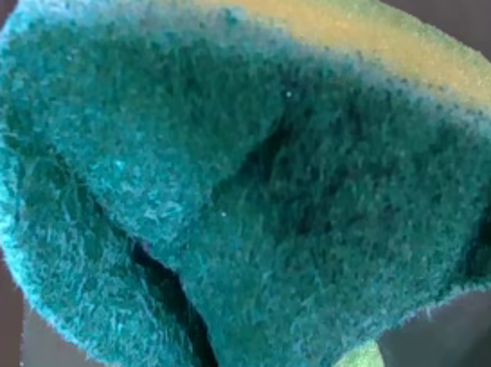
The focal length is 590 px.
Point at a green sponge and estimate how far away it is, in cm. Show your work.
Pixel: (276, 171)
Opposite edges: (3, 27), (441, 303)
Size in the image = √((441 − 3)² + (303 − 27)²) = 518 px
Physical size ≈ 6.2 cm
Distance from the camera = focal length × physical size ÷ size in the image = 590 × 6.2 ÷ 518 = 7.1 cm
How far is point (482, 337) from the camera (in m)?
0.270
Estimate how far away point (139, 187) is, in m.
0.070
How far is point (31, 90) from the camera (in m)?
0.065
